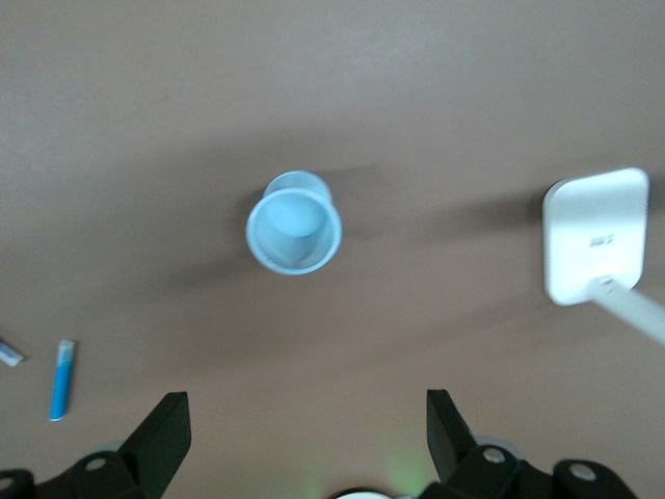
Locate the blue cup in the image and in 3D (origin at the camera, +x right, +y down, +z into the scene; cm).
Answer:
[294,222], at (-4.8, -3.3, 47.6)

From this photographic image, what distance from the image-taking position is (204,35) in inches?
16.15

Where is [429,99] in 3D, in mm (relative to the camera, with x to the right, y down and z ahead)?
(104, -167, 441)

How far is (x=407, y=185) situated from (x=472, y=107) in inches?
4.34

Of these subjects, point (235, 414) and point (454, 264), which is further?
point (235, 414)

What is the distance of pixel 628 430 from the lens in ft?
2.08

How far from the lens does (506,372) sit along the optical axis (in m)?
0.58

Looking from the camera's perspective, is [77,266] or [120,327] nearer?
[77,266]

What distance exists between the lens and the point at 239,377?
568 millimetres

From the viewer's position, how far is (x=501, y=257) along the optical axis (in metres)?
0.52

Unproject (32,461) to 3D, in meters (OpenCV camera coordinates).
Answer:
(-0.462, 0.321, 0.610)

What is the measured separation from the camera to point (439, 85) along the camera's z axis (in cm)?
43.7

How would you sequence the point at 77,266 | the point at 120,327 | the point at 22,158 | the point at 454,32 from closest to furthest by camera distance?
the point at 454,32
the point at 22,158
the point at 77,266
the point at 120,327

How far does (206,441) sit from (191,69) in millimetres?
519

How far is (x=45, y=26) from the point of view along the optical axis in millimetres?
402

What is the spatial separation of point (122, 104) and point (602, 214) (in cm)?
56.6

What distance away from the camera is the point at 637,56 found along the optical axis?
0.43m

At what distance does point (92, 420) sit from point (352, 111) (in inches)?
22.41
